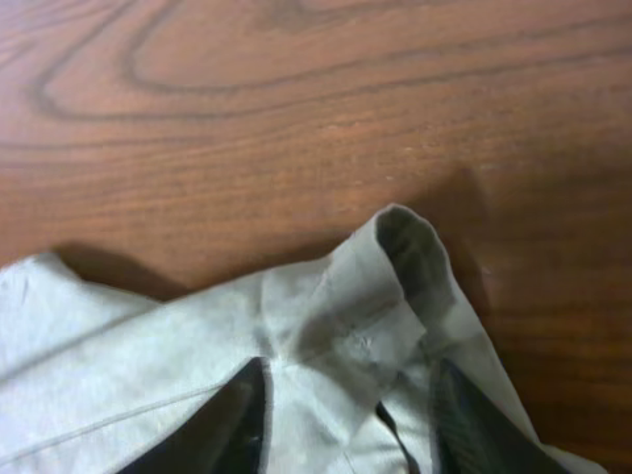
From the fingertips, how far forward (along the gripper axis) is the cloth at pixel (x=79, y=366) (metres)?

Looks like 0.068 m.

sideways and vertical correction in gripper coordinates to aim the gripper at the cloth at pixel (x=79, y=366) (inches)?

You'd move 4.6 in to the left and 2.2 in down.

